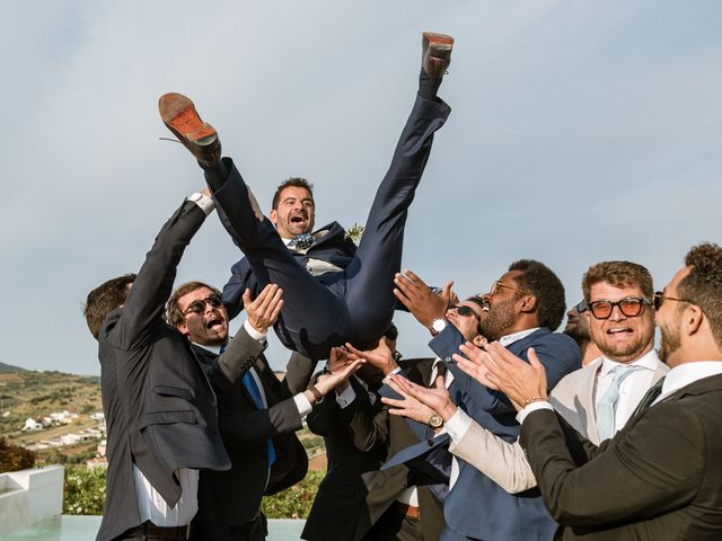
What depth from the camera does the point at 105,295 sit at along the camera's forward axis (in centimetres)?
384

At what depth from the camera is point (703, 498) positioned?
204 cm

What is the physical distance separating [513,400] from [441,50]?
1.77m

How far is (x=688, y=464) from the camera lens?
79.7 inches

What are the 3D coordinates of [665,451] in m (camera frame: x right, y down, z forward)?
(0.76, 0.45, 2.06)

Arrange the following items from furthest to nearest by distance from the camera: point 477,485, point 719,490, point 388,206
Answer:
point 388,206, point 477,485, point 719,490

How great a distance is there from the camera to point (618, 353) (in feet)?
11.3

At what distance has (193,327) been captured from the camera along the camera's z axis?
14.2 ft

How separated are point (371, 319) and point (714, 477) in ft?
7.27

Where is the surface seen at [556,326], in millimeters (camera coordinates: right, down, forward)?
(917, 262, 3848)

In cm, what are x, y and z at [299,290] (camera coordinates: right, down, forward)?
(-29, 9, 385)

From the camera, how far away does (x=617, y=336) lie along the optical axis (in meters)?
3.42

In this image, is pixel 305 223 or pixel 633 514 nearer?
pixel 633 514

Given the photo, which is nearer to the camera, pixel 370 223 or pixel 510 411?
pixel 510 411

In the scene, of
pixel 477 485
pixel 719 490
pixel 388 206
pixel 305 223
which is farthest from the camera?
pixel 305 223

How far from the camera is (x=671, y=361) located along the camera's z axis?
2301mm

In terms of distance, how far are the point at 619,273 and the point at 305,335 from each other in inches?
58.8

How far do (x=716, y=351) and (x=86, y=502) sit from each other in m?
9.42

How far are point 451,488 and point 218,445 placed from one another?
1.01 meters

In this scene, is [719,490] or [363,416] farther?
[363,416]

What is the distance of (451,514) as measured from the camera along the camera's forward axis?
131 inches

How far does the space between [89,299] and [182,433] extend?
96 cm

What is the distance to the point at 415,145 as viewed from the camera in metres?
3.92
